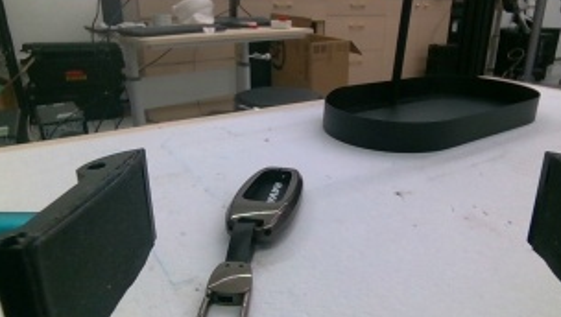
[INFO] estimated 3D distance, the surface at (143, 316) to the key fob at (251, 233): 6.5 cm
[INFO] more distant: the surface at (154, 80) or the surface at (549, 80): the surface at (549, 80)
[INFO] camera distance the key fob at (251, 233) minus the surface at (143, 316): 3.3 cm
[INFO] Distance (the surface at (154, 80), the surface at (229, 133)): 160.7 cm
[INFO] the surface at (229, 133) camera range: 42.3 cm
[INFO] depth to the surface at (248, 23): 185.1 cm
